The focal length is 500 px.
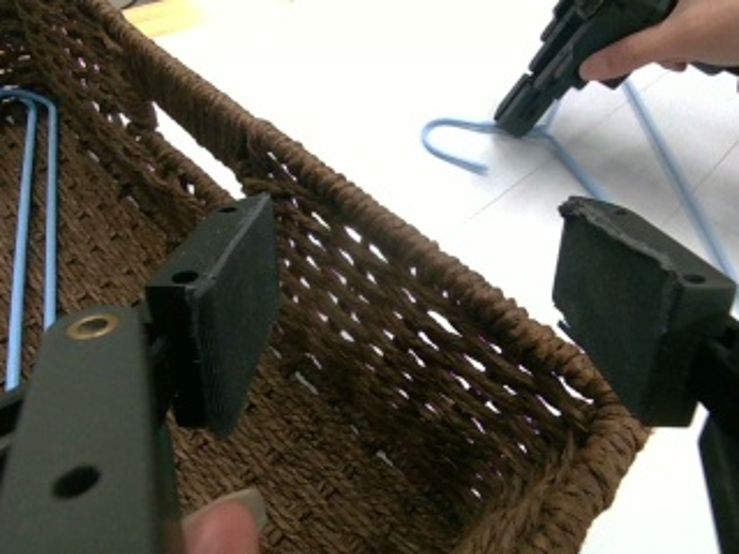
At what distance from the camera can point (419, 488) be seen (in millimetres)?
208

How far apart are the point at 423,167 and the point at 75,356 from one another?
303 mm

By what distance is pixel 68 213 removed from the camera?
28.1 cm

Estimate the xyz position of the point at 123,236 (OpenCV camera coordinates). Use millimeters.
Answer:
(-133, -22, 275)

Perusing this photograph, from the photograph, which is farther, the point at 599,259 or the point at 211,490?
the point at 211,490

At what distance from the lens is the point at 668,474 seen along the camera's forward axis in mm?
228

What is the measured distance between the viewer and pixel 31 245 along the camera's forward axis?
265 millimetres

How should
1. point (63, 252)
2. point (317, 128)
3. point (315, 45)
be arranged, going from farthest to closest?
point (315, 45) → point (317, 128) → point (63, 252)

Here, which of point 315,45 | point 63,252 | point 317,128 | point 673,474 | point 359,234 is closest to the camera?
point 359,234

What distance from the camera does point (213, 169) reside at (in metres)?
0.32

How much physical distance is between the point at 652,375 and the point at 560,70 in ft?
0.98

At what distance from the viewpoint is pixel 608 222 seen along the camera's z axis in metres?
0.10

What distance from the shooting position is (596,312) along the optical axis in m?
0.10

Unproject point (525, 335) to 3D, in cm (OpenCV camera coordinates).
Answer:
(4.0, 1.5, 12.6)

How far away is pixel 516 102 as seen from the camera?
0.36 m

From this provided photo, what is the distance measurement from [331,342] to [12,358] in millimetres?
145

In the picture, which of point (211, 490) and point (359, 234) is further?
point (211, 490)

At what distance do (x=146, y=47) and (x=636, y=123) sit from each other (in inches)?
15.23

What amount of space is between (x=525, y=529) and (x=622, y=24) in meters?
0.30

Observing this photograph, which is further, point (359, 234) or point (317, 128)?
point (317, 128)

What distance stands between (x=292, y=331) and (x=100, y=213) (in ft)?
0.48

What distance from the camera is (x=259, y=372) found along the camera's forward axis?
23.4 centimetres

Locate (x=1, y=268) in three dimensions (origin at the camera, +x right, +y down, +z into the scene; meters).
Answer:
(-0.184, -0.004, 0.253)
